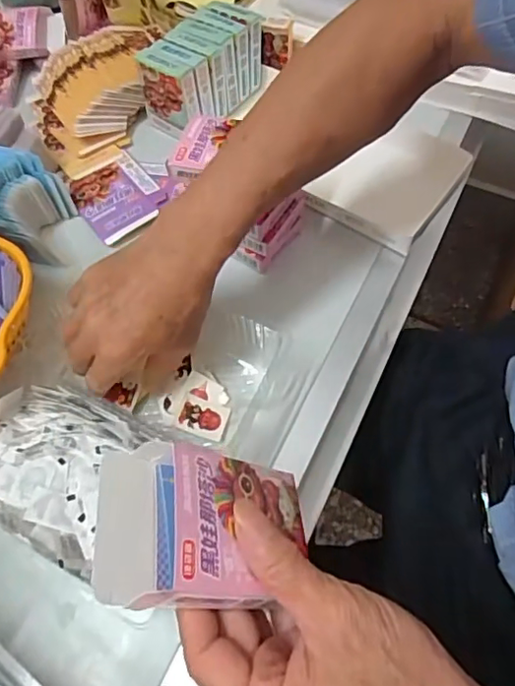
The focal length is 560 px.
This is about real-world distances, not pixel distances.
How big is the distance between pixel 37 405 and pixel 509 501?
0.351 metres

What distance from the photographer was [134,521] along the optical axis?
286 mm

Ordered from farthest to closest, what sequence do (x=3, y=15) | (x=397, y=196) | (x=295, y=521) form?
(x=3, y=15)
(x=397, y=196)
(x=295, y=521)

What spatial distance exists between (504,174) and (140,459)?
1.275 meters

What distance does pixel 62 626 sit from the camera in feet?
1.325

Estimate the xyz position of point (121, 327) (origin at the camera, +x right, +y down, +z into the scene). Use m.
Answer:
(-0.092, -0.016, 0.371)

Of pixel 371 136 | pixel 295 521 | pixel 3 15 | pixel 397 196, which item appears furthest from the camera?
pixel 3 15

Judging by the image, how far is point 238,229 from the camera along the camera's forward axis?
1.178 ft

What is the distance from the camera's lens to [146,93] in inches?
23.05

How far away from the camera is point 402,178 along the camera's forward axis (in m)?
0.567

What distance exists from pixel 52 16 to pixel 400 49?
607 millimetres

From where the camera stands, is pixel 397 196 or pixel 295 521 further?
pixel 397 196

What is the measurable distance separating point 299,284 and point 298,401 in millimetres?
119

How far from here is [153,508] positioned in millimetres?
293

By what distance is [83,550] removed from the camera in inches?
14.77

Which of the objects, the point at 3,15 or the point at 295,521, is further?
the point at 3,15

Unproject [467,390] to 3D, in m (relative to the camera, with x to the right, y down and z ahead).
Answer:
(0.183, 0.033, 0.516)

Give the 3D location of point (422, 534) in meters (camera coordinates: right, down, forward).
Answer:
(0.146, 0.162, 0.545)

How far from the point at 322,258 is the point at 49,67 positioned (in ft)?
1.383

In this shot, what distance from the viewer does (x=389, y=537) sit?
1.965 ft

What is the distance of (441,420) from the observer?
0.531 metres

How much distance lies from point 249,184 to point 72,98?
1.281ft
